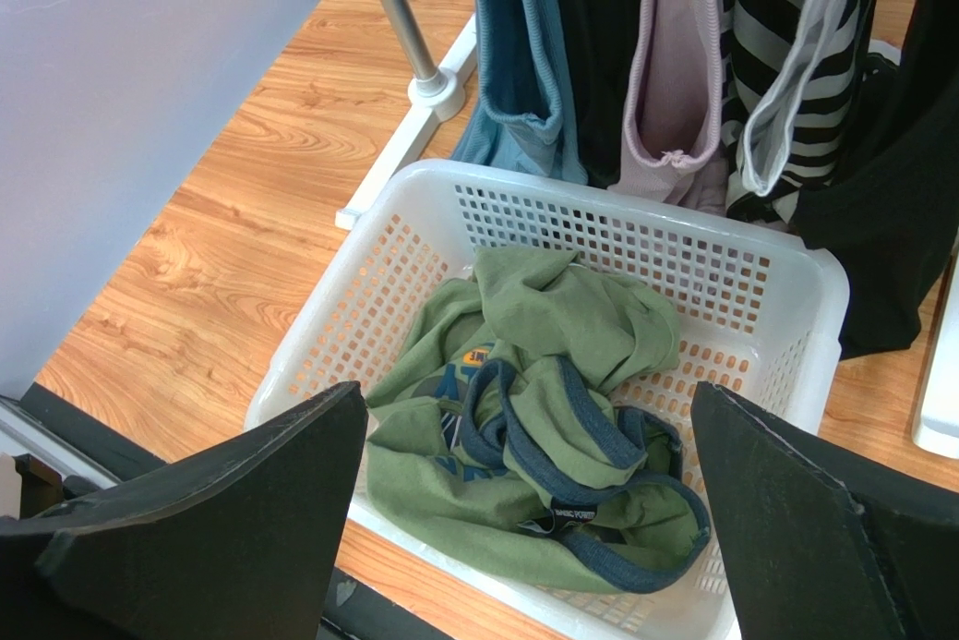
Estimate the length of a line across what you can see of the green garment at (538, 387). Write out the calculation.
Real span ~ 22.4 cm
Edge pixels: (538, 249), (538, 584)
Apparent span = 584 - 249 = 335 px
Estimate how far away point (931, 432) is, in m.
0.379
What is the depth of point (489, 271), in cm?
42.1
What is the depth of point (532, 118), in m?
0.300
